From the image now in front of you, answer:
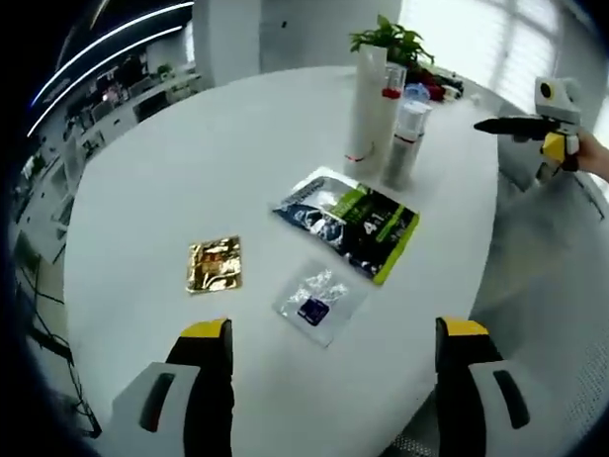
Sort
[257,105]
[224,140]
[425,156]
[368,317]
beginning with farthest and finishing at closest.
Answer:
1. [257,105]
2. [224,140]
3. [425,156]
4. [368,317]

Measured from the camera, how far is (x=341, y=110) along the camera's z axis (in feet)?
1.58

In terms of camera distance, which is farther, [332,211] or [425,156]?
[425,156]

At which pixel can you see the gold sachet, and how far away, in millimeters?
(215,264), 210 millimeters

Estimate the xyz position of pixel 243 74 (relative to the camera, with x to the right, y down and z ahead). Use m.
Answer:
(-0.868, -2.016, 2.134)

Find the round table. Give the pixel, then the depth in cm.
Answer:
[169,166], 34.1 cm

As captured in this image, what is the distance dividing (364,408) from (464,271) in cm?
18.8

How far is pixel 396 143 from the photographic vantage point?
0.23m

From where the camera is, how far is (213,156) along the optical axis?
34.7 cm

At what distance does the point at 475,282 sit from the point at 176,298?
13.38 inches

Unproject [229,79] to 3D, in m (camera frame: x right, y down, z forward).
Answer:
(-1.007, -1.872, 2.041)

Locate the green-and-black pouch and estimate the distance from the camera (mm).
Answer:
[352, 223], 236 mm

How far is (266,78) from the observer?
2.686 ft

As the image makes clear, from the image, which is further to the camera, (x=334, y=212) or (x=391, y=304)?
(x=334, y=212)

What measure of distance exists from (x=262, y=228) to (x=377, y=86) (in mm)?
215

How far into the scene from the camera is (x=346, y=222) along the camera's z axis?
23.7 centimetres

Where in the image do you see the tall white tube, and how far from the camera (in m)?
(367, 102), 0.202 m

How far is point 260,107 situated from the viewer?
0.51m

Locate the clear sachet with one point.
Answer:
(315, 300)

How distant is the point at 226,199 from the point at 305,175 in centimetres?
11.7

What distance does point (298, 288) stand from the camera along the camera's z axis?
194mm

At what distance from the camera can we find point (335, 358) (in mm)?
151
